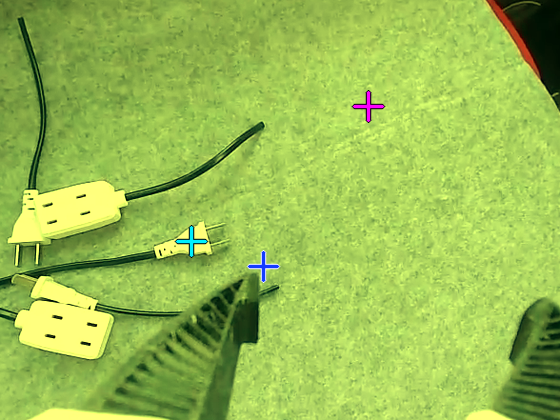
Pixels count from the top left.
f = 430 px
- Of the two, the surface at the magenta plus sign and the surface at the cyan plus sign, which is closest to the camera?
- The surface at the cyan plus sign.
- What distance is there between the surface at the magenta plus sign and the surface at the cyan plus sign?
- Roughly 187mm.
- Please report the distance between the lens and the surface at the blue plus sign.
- Roughly 328mm.
